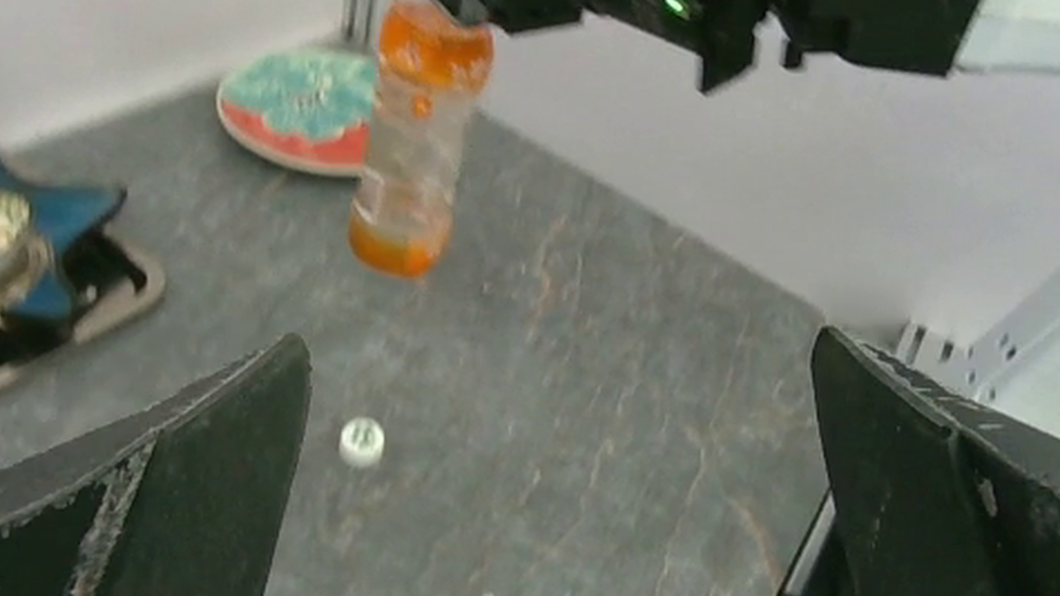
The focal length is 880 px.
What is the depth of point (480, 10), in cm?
41.6
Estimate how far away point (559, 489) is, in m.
0.618
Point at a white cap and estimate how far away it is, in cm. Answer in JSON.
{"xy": [362, 438], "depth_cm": 60.1}
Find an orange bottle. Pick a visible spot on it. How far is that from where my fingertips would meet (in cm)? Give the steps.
Where the fingertips would meet: pixel (561, 356), depth ≈ 14.9 cm
Orange bottle: pixel (436, 63), depth ≈ 48.3 cm
Forward = object depth - fingertip depth = 48.3 - 14.9 = 33.4 cm
Right of the fingertips ≈ -7.3 cm
Down from the fingertips ≈ -12.0 cm
Total distance = √(forward² + right² + down²) = √(33.4² + (-7.3)² + (-12.0)²) = 36.2 cm
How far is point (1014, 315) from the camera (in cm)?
51.4
